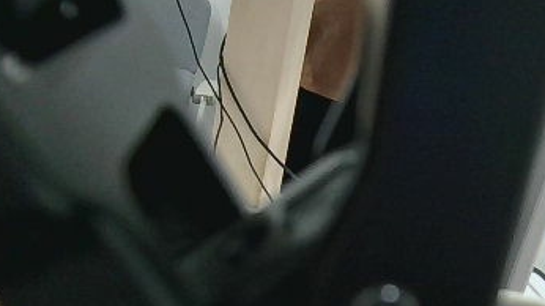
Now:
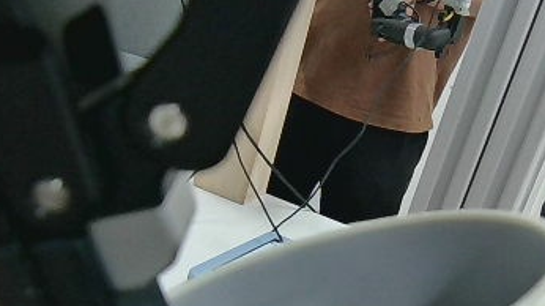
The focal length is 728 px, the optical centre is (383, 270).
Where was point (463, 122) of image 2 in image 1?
hidden
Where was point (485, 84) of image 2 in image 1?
hidden
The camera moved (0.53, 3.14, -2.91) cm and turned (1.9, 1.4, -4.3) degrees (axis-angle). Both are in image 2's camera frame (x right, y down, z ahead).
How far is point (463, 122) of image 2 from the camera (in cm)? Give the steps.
In image 1: hidden, so can't triangulate
Depth by eye ≈ 43.4 cm
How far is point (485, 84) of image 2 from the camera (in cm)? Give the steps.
In image 1: hidden, so can't triangulate
Depth by eye ≈ 42.4 cm
